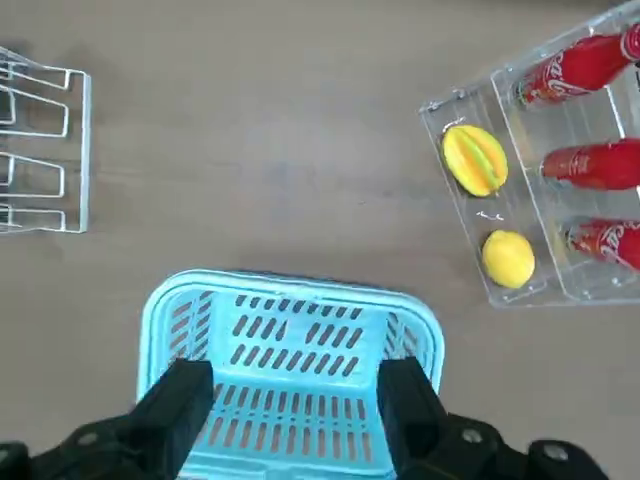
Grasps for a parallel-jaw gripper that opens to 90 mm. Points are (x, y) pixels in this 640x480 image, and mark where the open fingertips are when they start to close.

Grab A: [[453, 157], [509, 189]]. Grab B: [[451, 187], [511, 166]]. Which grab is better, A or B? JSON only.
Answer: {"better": "B", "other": "slips"}

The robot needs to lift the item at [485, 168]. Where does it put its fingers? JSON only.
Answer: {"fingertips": [[445, 178], [502, 141]]}

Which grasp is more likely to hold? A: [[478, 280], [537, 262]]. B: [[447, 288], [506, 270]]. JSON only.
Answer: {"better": "A", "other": "finger_hits_object"}

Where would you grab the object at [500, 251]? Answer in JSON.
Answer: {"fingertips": [[479, 275], [527, 234]]}

